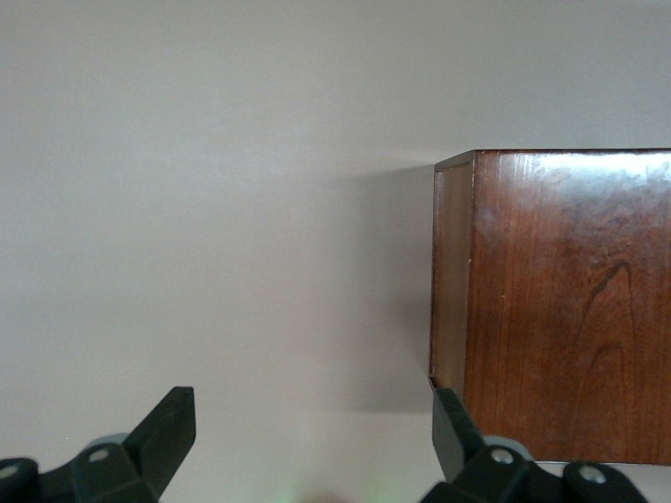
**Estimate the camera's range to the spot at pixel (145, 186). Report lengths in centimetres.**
64.3 centimetres

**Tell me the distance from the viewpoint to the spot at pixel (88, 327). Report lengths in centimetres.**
68.2 centimetres

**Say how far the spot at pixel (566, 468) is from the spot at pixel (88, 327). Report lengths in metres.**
0.756 metres

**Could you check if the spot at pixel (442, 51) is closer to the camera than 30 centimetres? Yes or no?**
no

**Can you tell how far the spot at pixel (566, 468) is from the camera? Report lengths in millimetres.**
104 millimetres

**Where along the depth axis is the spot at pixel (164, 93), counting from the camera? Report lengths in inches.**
24.4 inches

